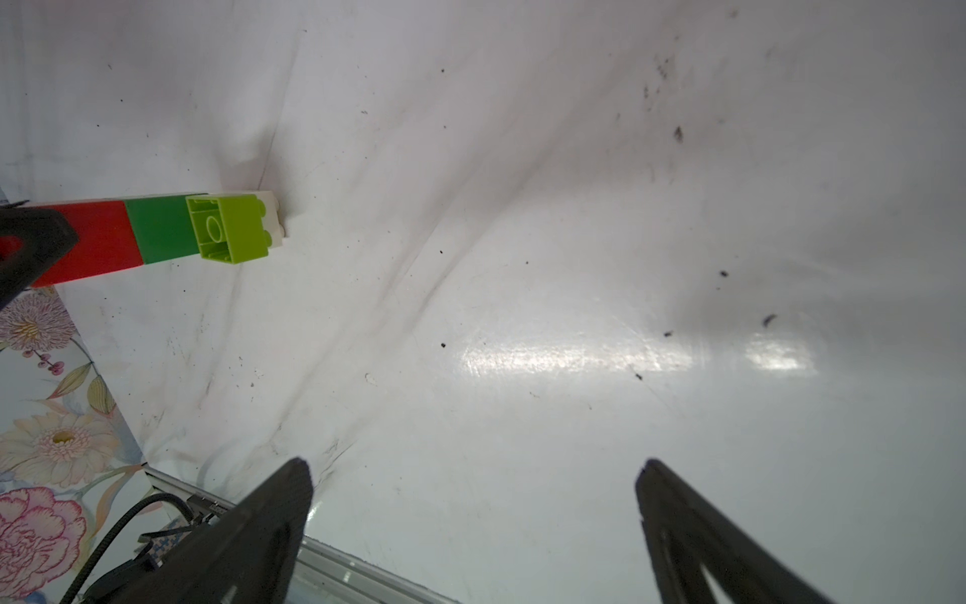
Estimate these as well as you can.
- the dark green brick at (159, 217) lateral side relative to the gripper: left
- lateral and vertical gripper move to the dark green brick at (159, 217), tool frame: left by 165 mm; up by 41 mm
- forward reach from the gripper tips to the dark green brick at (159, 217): 109 mm
